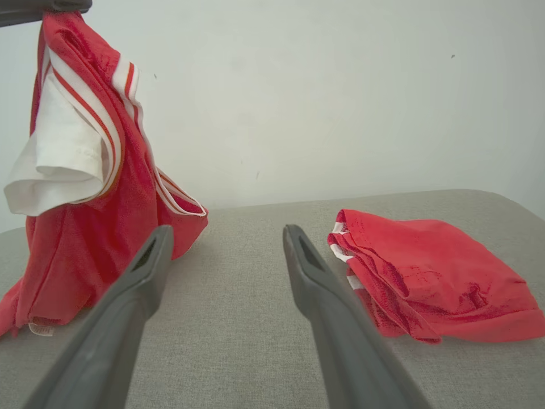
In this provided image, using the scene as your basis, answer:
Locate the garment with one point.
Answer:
(101, 187)

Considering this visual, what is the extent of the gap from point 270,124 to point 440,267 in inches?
16.14

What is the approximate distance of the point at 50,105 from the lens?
15.5 cm

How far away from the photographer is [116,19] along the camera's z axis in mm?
484

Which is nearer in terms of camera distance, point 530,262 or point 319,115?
point 530,262

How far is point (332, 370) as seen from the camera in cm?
6.7

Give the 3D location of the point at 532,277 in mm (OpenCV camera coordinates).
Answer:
(282, 79, 326)

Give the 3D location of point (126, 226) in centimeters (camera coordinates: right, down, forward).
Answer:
(-13.9, 2.2, 25.0)

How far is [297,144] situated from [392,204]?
0.226 m

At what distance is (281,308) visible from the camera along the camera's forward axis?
29.7cm

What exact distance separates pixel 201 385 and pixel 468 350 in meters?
0.234

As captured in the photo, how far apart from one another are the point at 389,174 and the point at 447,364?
444 millimetres

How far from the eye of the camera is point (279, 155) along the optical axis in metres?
0.611

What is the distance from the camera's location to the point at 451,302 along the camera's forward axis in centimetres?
24.3

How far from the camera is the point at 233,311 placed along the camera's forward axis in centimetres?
29.5

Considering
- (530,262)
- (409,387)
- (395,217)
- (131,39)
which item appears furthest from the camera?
(131,39)

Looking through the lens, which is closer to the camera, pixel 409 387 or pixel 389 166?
pixel 409 387

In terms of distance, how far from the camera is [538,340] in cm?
26.3
